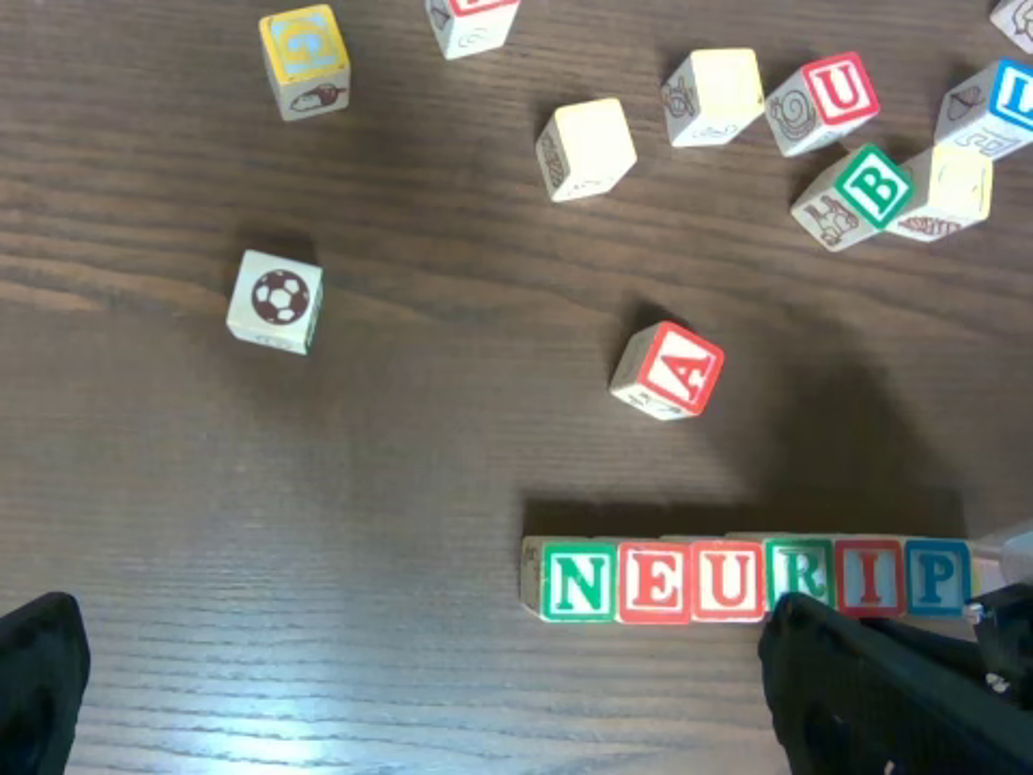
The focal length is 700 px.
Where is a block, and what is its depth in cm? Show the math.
Position in the image: (711, 89)
Endpoints: (705, 51), (720, 142)
Apparent size = √((720 - 705)² + (142 - 51)²) = 92 px
Real size ≈ 4.1 cm
Depth = focal length × real size / apparent size = 700 × 4.1 / 92 = 31.2 cm
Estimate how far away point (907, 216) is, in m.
0.315
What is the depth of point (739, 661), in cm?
29.7
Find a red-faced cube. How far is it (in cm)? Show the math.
Position in the image: (663, 379)
Endpoints: (647, 413), (688, 333)
Apparent size = √((688 - 647)² + (413 - 333)²) = 90 px
Real size ≈ 3.7 cm
Depth = focal length × real size / apparent size = 700 × 3.7 / 90 = 28.8 cm
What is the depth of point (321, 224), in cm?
30.1
